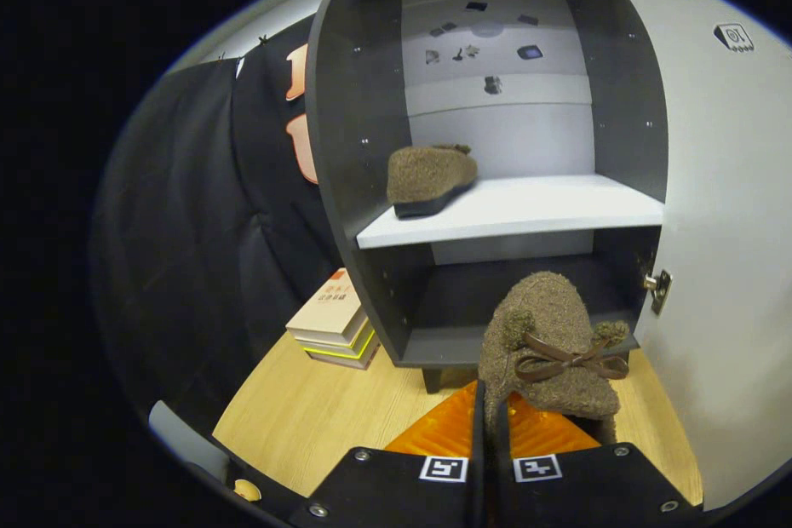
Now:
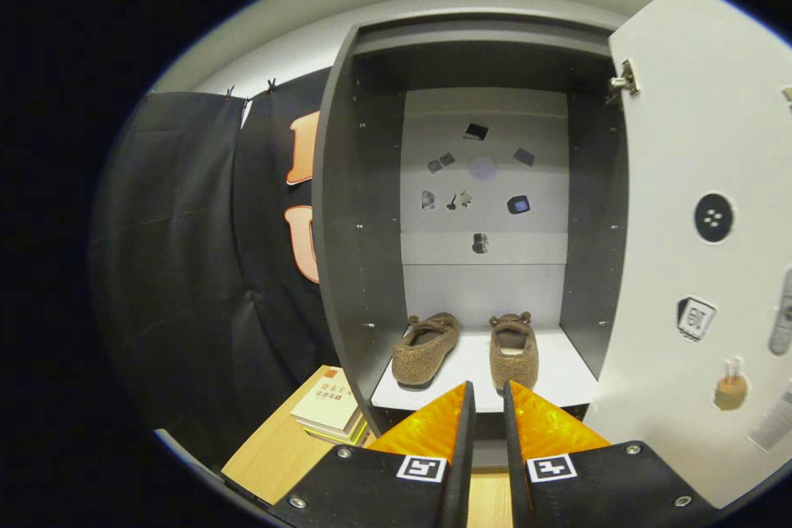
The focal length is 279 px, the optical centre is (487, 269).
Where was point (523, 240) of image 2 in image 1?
[540, 81]
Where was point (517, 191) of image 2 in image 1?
[526, 42]
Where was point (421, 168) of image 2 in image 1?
[422, 35]
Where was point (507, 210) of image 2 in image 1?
[519, 57]
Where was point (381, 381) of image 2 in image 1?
[375, 219]
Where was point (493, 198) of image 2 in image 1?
[501, 48]
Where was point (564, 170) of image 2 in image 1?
[571, 28]
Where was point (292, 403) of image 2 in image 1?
[293, 317]
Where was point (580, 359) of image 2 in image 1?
[634, 193]
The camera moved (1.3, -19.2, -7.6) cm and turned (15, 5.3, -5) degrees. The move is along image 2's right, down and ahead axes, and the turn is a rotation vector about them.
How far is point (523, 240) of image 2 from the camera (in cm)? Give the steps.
Same point in image 1: (540, 81)
Lens distortion: too large to triangulate
Depth ≈ 56.8 cm
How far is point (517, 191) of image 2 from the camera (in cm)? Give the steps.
Same point in image 1: (526, 42)
Lens distortion: too large to triangulate
Depth ≈ 54.9 cm
